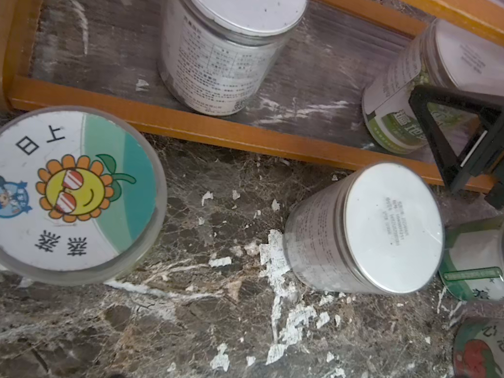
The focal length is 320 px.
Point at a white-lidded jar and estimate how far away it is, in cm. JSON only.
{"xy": [364, 233], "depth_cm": 20.4}
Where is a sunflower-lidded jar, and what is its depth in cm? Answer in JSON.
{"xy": [67, 179], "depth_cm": 15.7}
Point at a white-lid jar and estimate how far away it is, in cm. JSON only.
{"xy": [448, 58], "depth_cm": 24.8}
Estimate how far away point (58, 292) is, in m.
0.217
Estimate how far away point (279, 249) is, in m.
0.286
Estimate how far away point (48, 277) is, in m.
0.148
